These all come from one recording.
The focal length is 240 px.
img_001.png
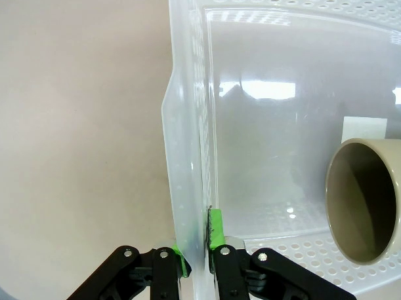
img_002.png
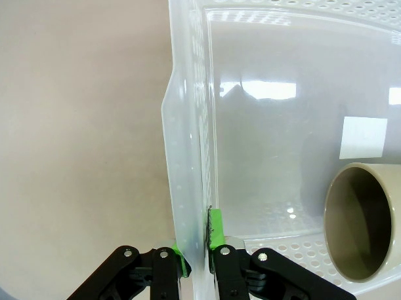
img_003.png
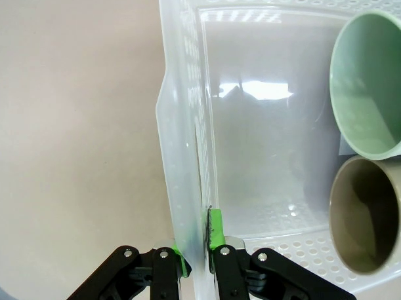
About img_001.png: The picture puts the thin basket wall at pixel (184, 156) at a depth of 9.5 centimeters.
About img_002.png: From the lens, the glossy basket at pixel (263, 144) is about 17.3 centimeters away.
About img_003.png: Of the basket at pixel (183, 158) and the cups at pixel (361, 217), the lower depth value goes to the basket.
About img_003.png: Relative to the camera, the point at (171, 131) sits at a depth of 9.3 centimeters.
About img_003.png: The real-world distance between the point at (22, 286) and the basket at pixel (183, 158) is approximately 45.2 centimeters.
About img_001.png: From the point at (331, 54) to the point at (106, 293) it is 20.3 centimeters.
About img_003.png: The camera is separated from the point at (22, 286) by 29.4 centimeters.
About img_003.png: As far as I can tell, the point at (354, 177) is 15.7 centimeters from the camera.
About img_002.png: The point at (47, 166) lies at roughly 20.4 centimeters from the camera.
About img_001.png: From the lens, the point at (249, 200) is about 19.2 centimeters away.
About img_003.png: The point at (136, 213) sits 21.0 centimeters from the camera.
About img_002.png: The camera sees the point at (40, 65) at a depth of 17.3 centimeters.
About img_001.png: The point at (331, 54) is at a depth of 15.4 centimeters.
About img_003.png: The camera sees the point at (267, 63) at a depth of 15.8 centimeters.
